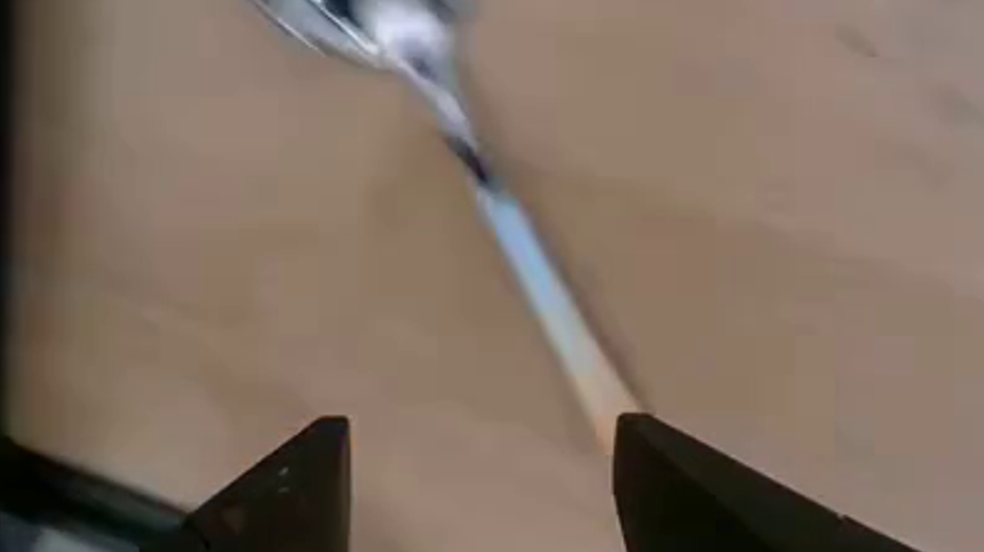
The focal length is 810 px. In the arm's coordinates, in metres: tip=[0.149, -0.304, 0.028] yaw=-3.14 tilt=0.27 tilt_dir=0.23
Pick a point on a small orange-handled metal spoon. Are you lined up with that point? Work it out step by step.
Small orange-handled metal spoon: pixel (530, 264)
Spot straight below the gripper: (512, 354)
Offset right in the picture ~ 0.002 m
Offset up in the picture ~ 0.017 m
Picture right, in the arm's axes = (cos(yaw), sin(yaw)) = (cos(-3.14), sin(-3.14)) = (-1.000, -0.002)
Picture up, in the arm's axes = (-sin(yaw), cos(yaw)) = (0.002, -1.000)
Move = offset right * picture right + offset up * picture up = 0.002 * (-1.000, -0.002) + 0.017 * (0.002, -1.000) = (-0.002, -0.017) m
Target = tip + move = (0.149, -0.304) + (-0.002, -0.017) = (0.147, -0.321) m
Length of the move = sqrt((-0.002)**2 + (-0.017)**2) = 0.017 m
Lined up (within 0.02 m)? 0.017 < 0.02, so yes
